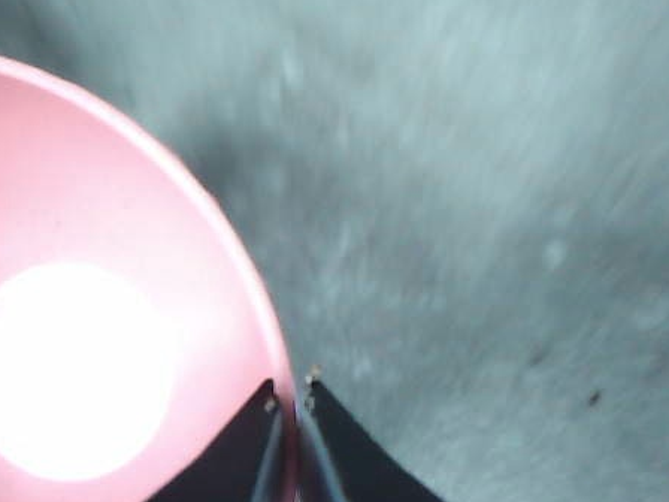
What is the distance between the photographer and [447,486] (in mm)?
245

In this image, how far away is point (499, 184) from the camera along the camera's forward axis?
263 mm

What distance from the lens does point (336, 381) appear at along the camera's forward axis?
0.820 feet

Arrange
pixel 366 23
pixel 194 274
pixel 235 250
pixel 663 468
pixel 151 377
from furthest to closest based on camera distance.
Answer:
pixel 366 23, pixel 663 468, pixel 151 377, pixel 194 274, pixel 235 250

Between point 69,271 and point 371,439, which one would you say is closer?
point 371,439

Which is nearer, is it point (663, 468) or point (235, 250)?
point (235, 250)

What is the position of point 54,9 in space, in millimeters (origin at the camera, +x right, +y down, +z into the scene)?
(-114, -98, 271)

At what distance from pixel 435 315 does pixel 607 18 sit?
0.135 m

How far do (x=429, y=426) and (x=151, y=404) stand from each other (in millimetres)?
110

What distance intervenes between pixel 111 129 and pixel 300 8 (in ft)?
0.527

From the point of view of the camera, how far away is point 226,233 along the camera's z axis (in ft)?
0.400

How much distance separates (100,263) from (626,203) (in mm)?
193

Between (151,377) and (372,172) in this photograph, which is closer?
(151,377)

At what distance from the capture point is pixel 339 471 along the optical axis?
9.2 centimetres

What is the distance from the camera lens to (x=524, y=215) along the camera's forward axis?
261 millimetres

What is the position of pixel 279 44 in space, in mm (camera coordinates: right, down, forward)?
(-22, -83, 270)

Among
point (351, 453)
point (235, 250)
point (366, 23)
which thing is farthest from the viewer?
point (366, 23)

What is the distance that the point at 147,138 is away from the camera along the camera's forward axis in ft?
0.405

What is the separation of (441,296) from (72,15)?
0.608 ft

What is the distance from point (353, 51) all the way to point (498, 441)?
0.159 meters

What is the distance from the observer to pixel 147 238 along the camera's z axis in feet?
0.542

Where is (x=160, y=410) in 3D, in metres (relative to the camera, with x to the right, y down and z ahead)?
(-0.048, 0.044, 0.182)

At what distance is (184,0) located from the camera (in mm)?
272
